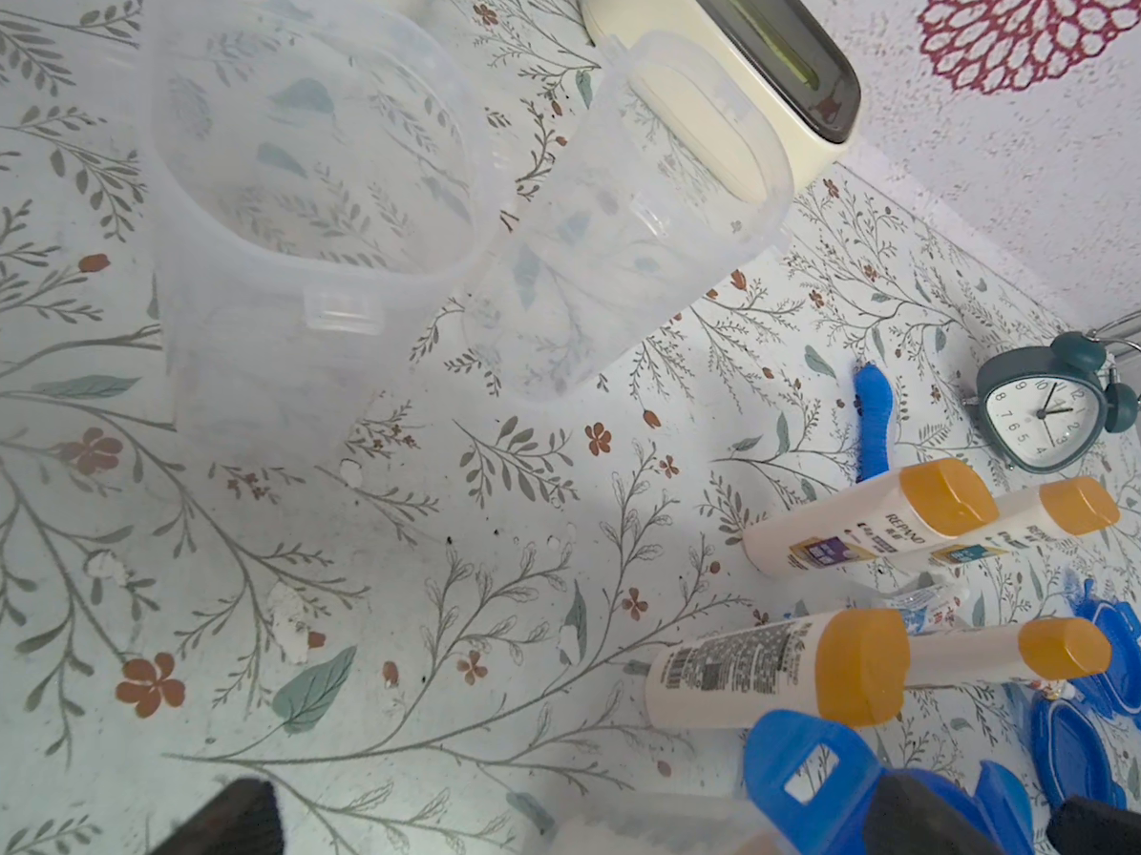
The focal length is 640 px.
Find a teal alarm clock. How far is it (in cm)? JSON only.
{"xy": [1045, 402], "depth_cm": 50.3}
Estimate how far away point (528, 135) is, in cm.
36.4
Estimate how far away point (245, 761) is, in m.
0.210
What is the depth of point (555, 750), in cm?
26.3
